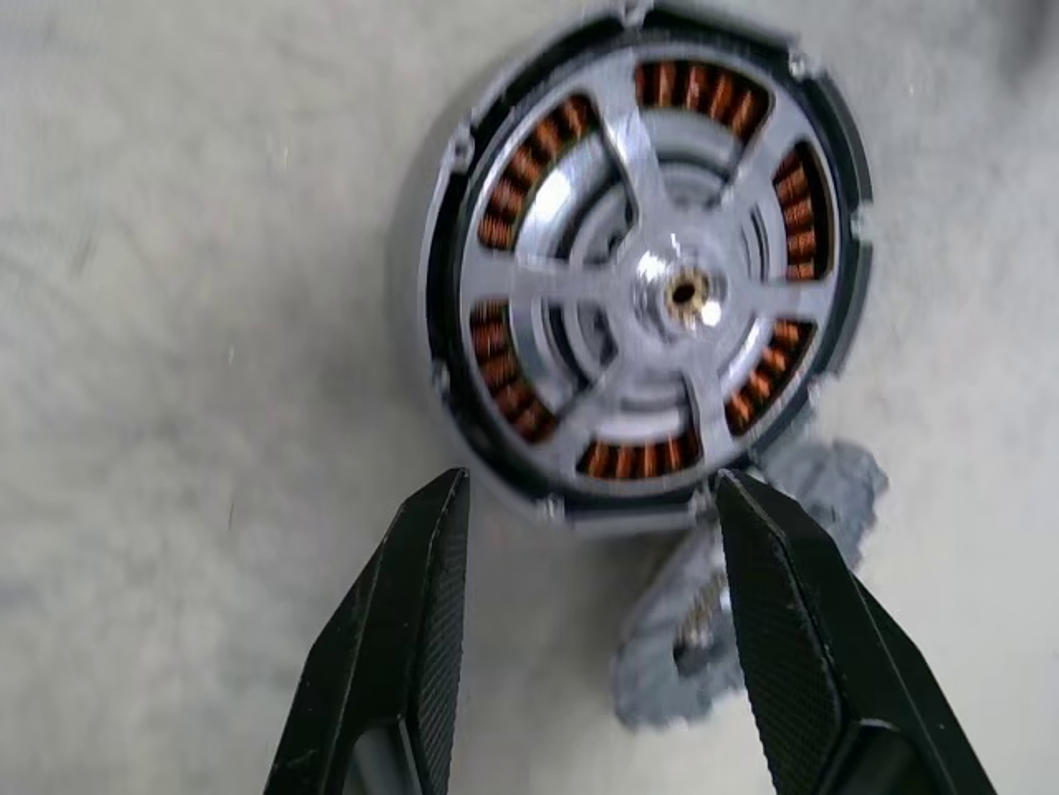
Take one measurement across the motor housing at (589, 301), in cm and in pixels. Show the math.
Actual size ≈ 9.4 cm
Edge pixels: (457, 429), (827, 73)
Size in the image = √((827 - 457)² + (429 - 73)²) = 513 px
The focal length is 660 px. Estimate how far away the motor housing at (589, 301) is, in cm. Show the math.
Depth = focal length · actual size / size in the image = 660 · 9.4 / 513 = 12.1 cm
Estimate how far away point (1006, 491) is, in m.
0.205
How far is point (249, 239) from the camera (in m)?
0.103
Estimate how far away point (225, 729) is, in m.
0.125
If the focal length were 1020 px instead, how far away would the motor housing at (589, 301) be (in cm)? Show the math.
Depth = focal length · actual size / size in the image = 1020 · 9.4 / 513 = 18.7 cm
